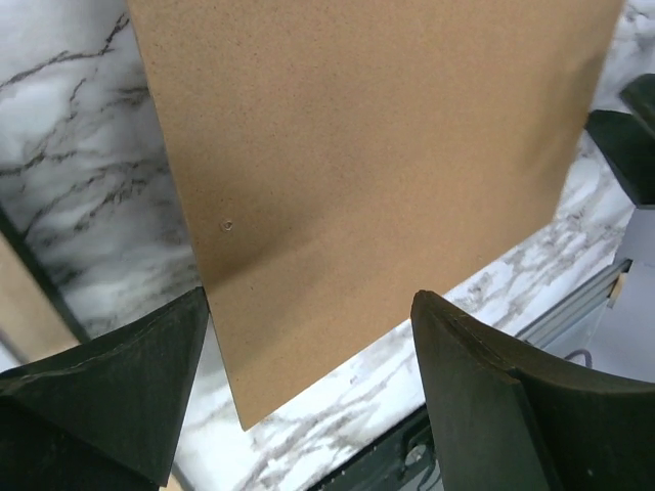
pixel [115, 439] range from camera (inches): 3.2
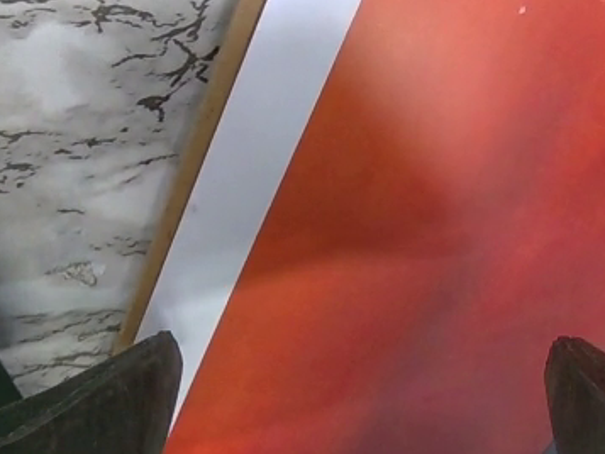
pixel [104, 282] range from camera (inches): 6.1
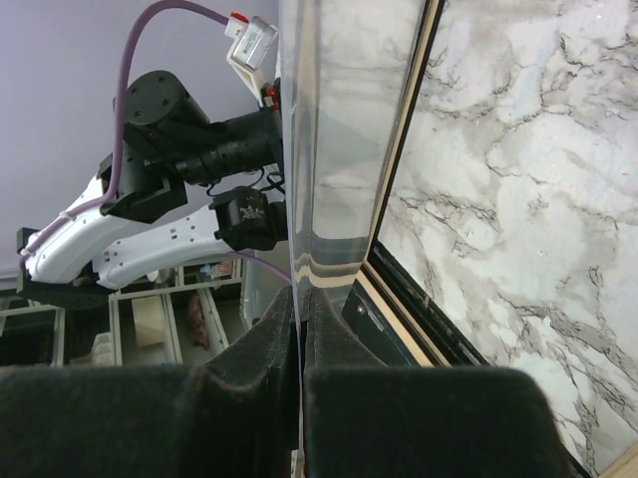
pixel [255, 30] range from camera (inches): 13.5
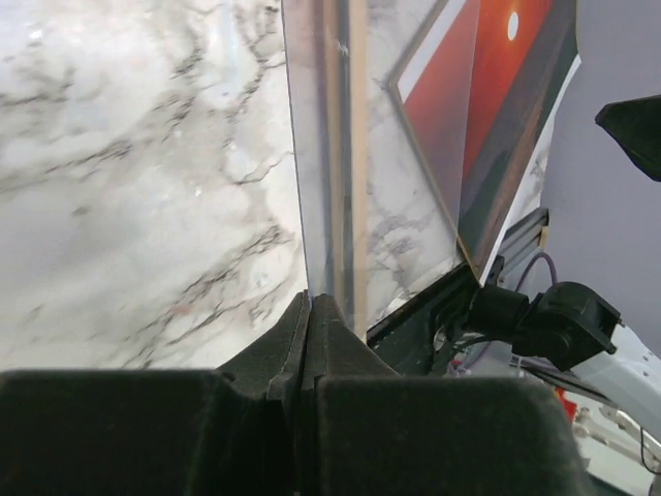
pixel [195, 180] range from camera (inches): 7.4
